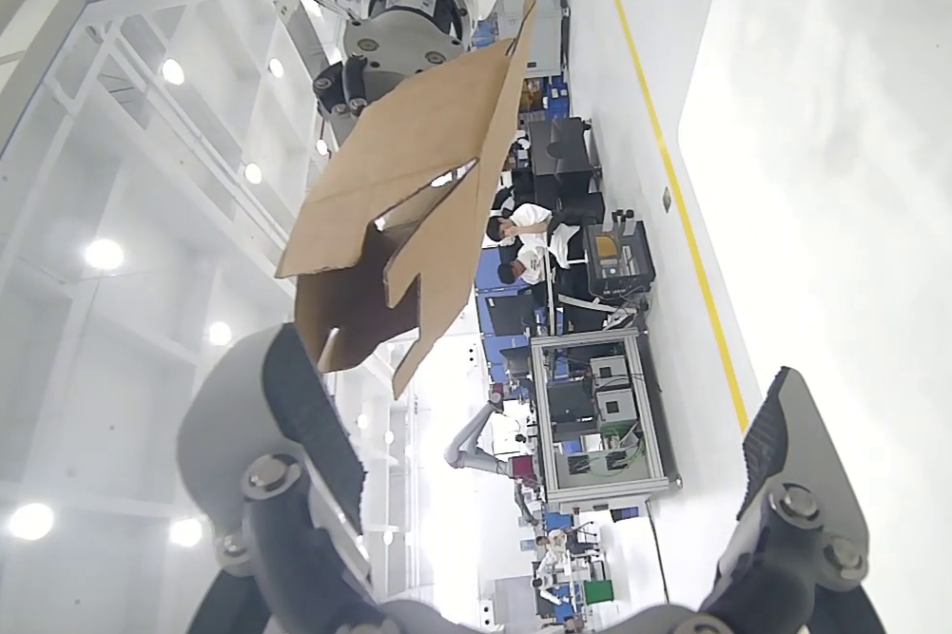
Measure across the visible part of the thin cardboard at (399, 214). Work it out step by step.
Real size ≈ 16.0 cm
Edge pixels: (339, 370), (462, 54)
Size in the image = √((462 - 339)² + (370 - 54)²) = 339 px
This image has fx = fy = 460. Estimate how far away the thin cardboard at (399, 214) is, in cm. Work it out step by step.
Depth = focal length · real size / size in the image = 460 · 16.0 / 339 = 21.7 cm
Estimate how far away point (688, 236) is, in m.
2.422
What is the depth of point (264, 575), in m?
0.069
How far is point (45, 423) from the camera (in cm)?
399.9
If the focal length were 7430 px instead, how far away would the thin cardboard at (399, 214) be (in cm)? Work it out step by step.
Depth = focal length · real size / size in the image = 7430 · 16.0 / 339 = 350.7 cm
